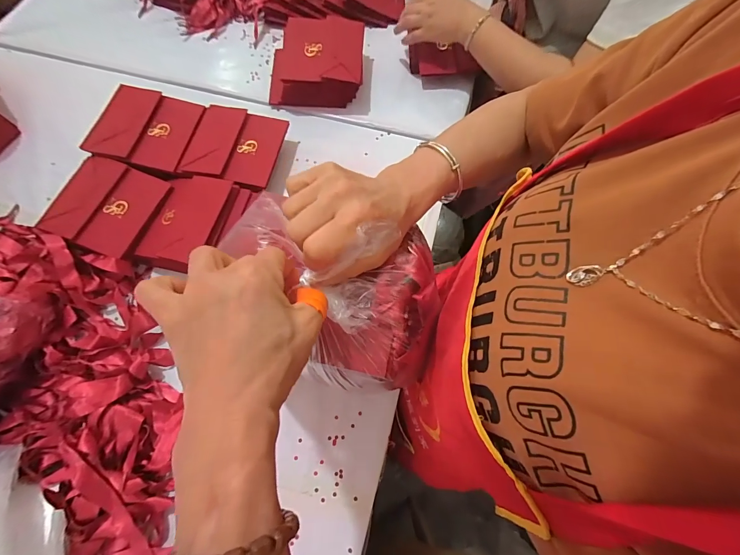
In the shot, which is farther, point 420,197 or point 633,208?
point 420,197

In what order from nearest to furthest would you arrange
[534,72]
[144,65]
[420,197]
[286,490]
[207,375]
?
[207,375], [420,197], [286,490], [534,72], [144,65]

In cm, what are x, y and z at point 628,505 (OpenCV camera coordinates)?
(10.2, 9.0, 12.9)

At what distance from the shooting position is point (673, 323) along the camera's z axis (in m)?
0.131

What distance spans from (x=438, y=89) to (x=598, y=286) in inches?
23.69

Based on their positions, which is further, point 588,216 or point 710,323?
point 588,216

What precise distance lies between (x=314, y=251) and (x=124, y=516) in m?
0.433

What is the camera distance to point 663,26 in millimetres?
211

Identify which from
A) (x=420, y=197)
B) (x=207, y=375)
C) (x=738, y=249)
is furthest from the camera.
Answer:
(x=420, y=197)

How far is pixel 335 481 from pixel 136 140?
23.58 inches

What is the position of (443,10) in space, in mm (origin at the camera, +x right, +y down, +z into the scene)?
(125, -457, 556)

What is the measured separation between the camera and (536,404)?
0.156m

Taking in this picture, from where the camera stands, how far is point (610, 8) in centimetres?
42.9

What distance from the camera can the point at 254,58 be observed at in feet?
2.180

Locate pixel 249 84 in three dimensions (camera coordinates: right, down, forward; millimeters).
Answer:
(-238, -380, 642)

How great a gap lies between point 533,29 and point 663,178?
55.1cm

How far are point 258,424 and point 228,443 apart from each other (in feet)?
0.048

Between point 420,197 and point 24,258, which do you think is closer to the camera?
point 420,197

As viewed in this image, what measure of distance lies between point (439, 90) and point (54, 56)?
2.631 feet

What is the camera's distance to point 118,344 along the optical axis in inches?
18.31

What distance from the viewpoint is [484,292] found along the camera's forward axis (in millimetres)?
206

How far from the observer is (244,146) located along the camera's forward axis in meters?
0.539

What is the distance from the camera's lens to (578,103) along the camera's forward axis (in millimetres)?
251
